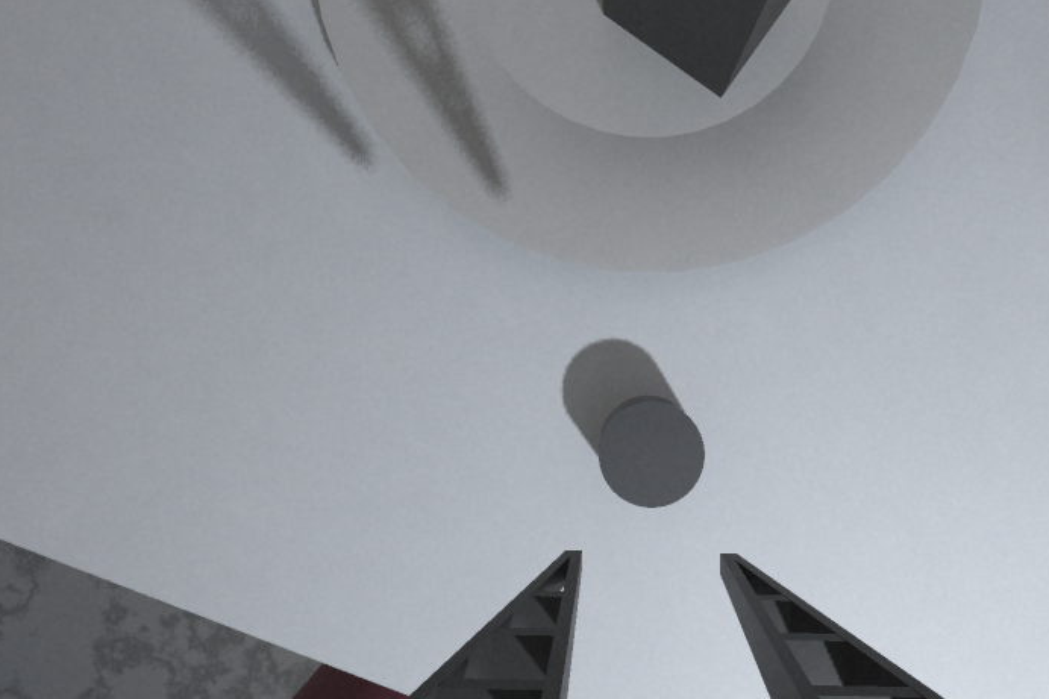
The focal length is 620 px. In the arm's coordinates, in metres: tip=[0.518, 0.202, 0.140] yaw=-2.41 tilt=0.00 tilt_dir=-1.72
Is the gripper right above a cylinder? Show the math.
Cylinder: pixel (651, 452)
Spot straight below the gripper: (635, 477)
Error right in the image ≈ 0.005 m
Error up in the image ≈ 0.009 m
Image right, in the arm's axes = (cos(yaw), sin(yaw)) = (cos(-2.41), sin(-2.41)) = (-0.744, -0.668)
Image up, in the arm's axes = (-sin(yaw), cos(yaw)) = (0.668, -0.744)
Move = error right · image right + error up · image up = 0.005 · (-0.744, -0.668) + 0.009 · (0.668, -0.744) = (0.002, -0.010) m
Target = tip + move = (0.518, 0.202) + (0.002, -0.010) = (0.520, 0.192) m
Distance to move = √(0.002² + (-0.010)²) = 0.010 m
Lined up (within 0.02 m)? 0.010 < 0.02, so yes
